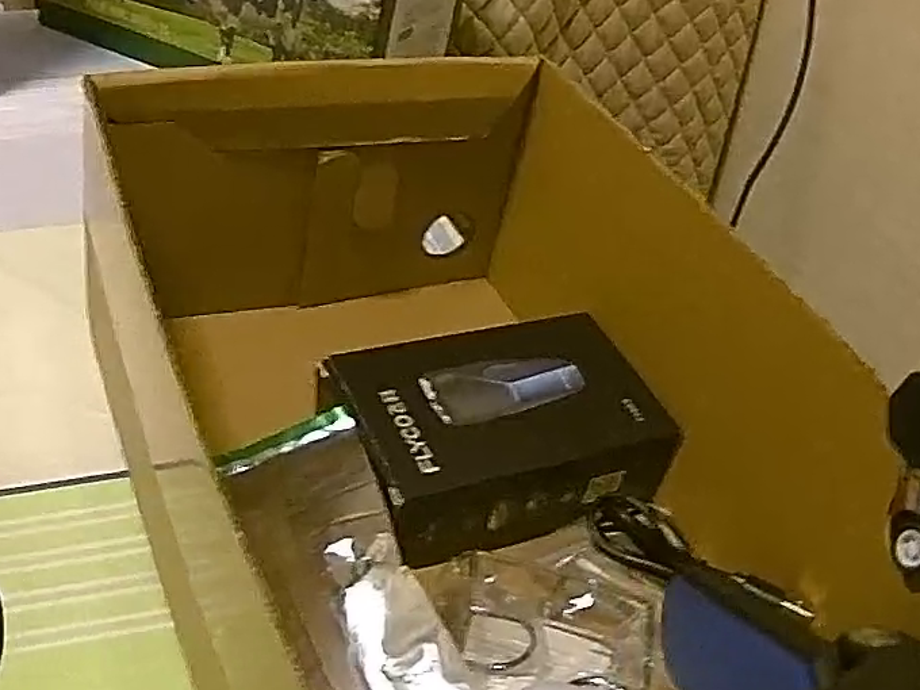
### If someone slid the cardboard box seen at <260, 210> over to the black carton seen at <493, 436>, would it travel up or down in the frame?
down

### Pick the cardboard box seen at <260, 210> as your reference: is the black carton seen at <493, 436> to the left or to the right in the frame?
right

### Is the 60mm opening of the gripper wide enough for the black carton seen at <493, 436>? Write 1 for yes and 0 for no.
0

